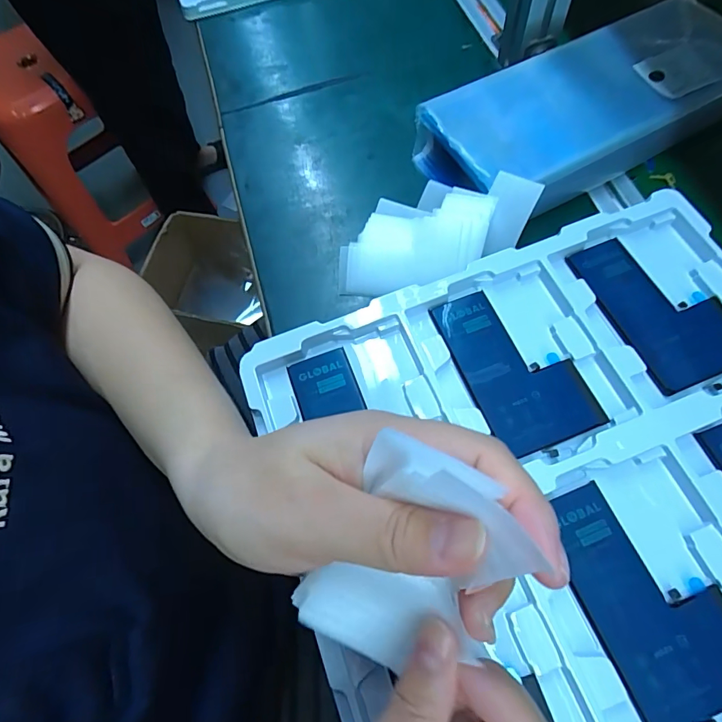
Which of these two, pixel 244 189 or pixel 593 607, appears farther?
pixel 244 189

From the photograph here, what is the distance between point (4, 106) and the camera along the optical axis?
2.982ft

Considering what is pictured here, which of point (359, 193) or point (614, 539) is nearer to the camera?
point (614, 539)

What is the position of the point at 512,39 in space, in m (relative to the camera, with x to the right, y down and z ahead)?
(0.149, -0.315, 0.430)

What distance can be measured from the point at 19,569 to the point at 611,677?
10.12 inches

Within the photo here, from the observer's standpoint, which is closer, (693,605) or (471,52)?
(693,605)

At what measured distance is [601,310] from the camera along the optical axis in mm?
277

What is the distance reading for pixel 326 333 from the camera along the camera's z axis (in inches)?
11.15

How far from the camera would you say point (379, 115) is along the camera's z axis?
0.448m

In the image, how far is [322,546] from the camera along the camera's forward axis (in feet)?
0.437

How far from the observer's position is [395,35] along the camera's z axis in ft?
1.722

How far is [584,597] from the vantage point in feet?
0.700

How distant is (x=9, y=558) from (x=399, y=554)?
0.147m

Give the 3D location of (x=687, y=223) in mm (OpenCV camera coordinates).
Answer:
(221, -93, 291)

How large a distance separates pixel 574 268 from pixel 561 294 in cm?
2.5

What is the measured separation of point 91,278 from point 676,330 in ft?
1.213

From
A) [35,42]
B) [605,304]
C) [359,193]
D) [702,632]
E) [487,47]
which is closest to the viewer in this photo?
[702,632]

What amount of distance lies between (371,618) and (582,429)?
0.525 feet

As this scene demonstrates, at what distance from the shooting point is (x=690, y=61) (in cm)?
37.5

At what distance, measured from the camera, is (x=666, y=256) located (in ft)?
0.938

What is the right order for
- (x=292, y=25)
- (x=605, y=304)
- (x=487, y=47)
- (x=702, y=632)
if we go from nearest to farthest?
(x=702, y=632)
(x=605, y=304)
(x=487, y=47)
(x=292, y=25)

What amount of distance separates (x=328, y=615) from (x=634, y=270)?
0.905 ft

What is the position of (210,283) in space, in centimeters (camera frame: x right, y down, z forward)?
(-36.2, -18.6, 105.8)
